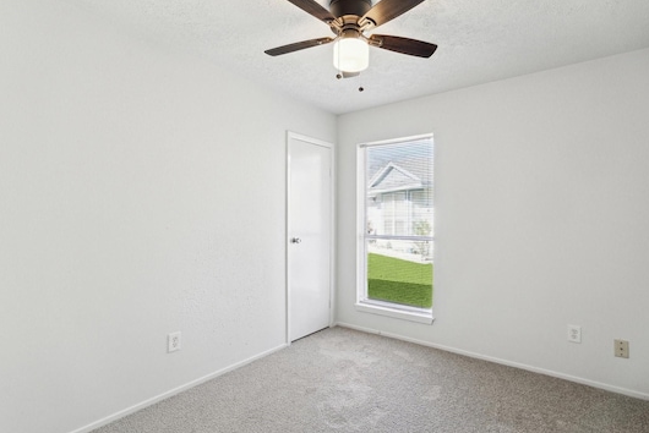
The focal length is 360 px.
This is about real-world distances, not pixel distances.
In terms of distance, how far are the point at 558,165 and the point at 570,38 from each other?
905mm

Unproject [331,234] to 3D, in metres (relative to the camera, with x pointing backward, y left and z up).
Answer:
(-4.07, -0.09, -0.20)

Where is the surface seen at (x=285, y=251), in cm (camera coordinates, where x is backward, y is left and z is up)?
(-351, 36, -33)

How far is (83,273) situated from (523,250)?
10.1ft

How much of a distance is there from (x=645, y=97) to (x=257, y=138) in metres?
2.92

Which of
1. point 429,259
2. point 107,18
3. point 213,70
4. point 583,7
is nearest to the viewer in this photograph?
point 583,7

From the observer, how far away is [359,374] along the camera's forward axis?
2832mm

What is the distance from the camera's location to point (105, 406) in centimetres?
228

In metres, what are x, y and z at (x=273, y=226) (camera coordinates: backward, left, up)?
(-3.40, 0.46, -0.10)

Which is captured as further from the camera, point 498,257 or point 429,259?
point 429,259

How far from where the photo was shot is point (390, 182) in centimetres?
384

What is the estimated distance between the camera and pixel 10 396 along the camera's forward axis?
1934 millimetres

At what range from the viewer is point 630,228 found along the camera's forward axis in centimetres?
238

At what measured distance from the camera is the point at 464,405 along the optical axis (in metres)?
2.32

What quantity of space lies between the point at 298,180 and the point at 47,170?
2.02 metres

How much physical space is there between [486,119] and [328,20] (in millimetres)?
1863

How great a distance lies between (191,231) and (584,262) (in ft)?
9.59

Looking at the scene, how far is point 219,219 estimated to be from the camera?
2947 mm

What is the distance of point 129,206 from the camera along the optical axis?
2.40 meters

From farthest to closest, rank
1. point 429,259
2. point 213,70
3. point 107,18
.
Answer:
point 429,259 → point 213,70 → point 107,18

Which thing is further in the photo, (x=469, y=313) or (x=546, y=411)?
(x=469, y=313)

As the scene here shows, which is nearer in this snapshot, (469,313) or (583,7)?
(583,7)

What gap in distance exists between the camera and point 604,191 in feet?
8.13
